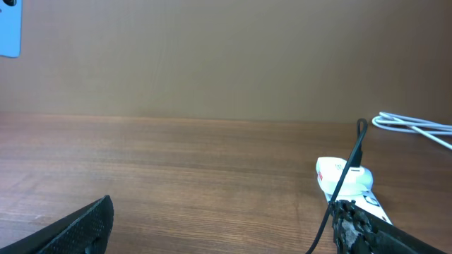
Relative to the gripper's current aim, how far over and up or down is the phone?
21.3 centimeters left, 7.9 centimeters up

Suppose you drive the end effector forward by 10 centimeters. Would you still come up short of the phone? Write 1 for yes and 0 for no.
1

